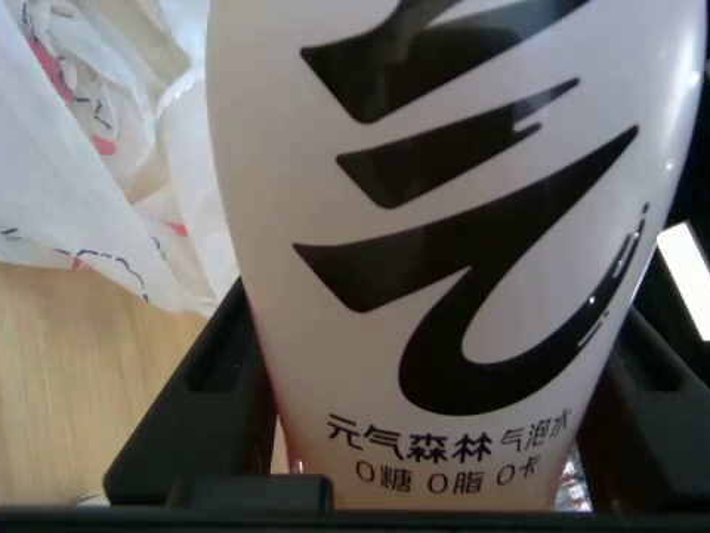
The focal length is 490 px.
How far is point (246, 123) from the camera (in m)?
0.06
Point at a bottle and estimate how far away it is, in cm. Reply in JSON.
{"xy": [451, 133], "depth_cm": 5.2}
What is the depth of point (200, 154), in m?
0.26
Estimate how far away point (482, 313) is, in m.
0.06
